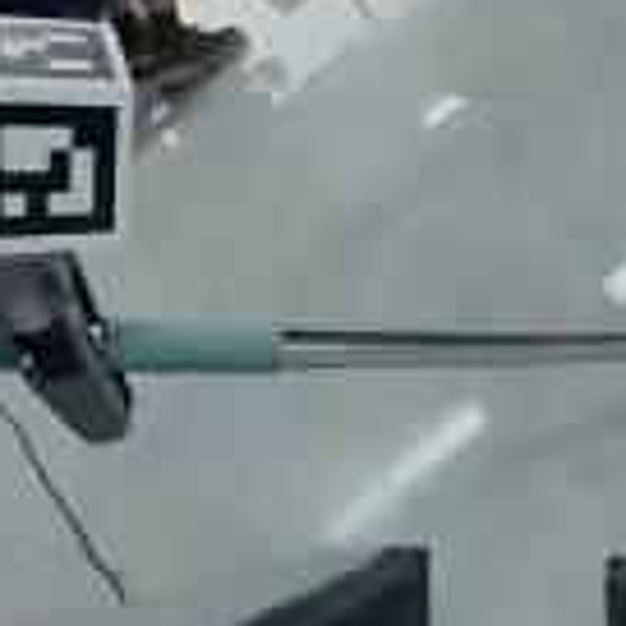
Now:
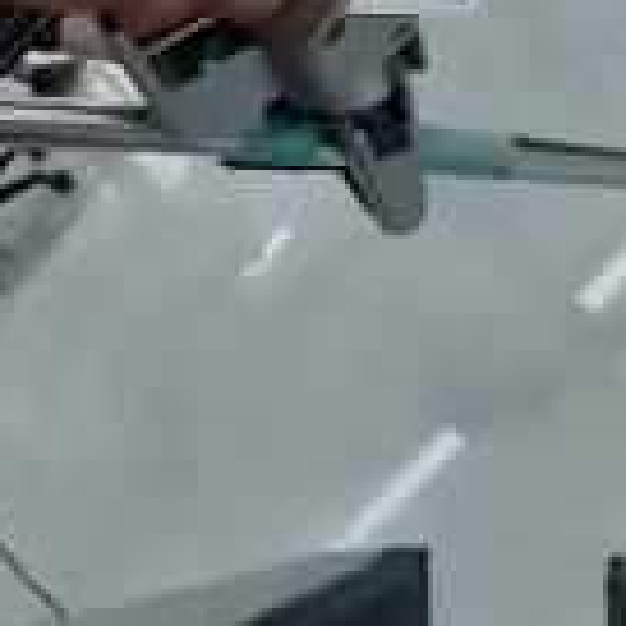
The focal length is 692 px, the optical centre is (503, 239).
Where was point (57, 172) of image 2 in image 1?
hidden
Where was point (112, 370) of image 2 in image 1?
[161, 294]
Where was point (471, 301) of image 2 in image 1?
[506, 245]
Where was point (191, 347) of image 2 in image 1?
[238, 276]
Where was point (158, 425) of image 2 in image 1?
hidden
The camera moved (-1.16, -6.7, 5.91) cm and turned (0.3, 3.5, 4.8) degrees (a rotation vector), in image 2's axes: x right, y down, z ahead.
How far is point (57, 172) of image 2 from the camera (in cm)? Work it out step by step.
Same point in image 1: hidden, so can't triangulate
Estimated depth ≈ 160.8 cm
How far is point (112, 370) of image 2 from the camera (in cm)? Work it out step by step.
Same point in image 1: (161, 294)
Lens distortion: too large to triangulate
Estimated depth ≈ 116.9 cm
